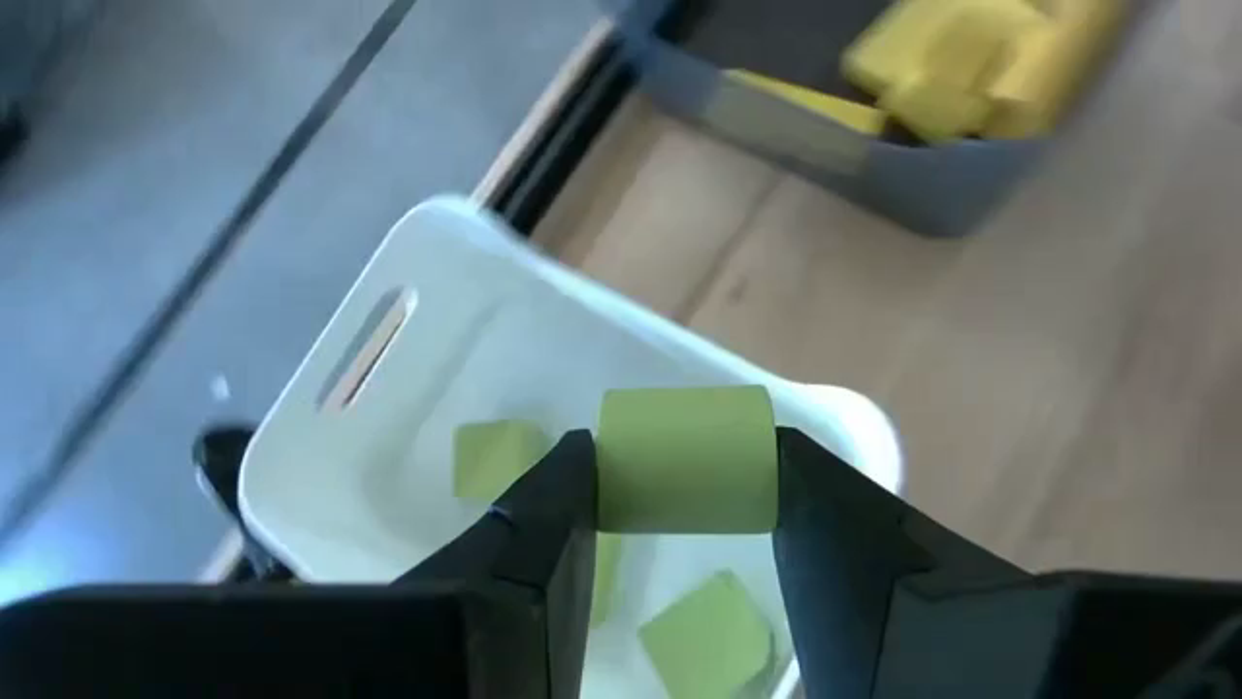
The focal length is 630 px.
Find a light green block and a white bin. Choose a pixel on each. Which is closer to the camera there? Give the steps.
Light green block: at (684, 457), depth ≈ 9.5 cm
White bin: at (389, 350), depth ≈ 26.2 cm
Compare the depths: 9.5 < 26.2
Answer: light green block
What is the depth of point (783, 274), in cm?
27.4
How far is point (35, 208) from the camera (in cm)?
168.5
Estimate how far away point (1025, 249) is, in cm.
25.0
